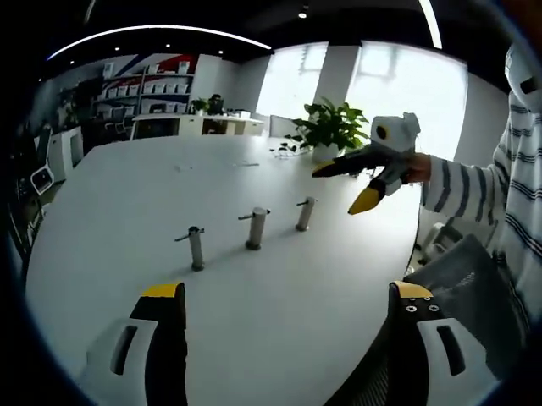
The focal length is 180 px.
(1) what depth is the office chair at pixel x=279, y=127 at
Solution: The z-distance from the camera to the office chair at pixel x=279, y=127 is 168 centimetres.
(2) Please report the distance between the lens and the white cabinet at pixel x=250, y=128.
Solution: From the viewpoint of this photo, the white cabinet at pixel x=250, y=128 is 302 centimetres away.
